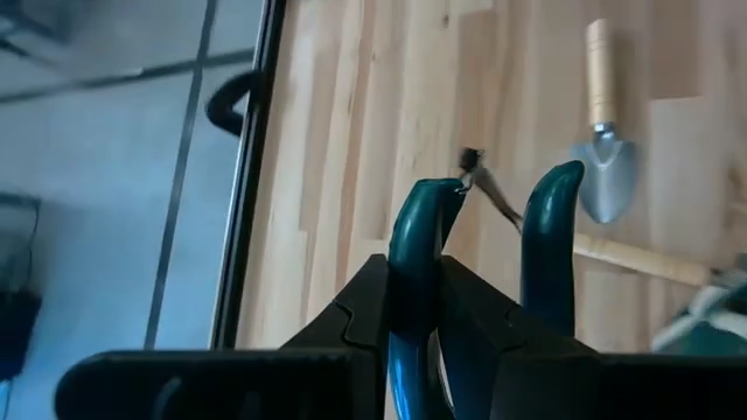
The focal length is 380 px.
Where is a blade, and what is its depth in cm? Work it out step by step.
Position in the image: (608, 156)
Endpoints: (601, 141), (613, 221)
Size in pixels = √((613 − 601)² + (221 − 141)²) = 81 px
Physical size ≈ 6.7 cm
Depth = focal length × physical size / size in pixels = 380 × 6.7 / 81 = 31.4 cm
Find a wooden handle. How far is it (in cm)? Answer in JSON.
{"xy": [647, 261], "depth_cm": 28.2}
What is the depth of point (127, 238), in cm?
207.0
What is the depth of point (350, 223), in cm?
41.2
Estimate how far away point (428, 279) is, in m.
0.094
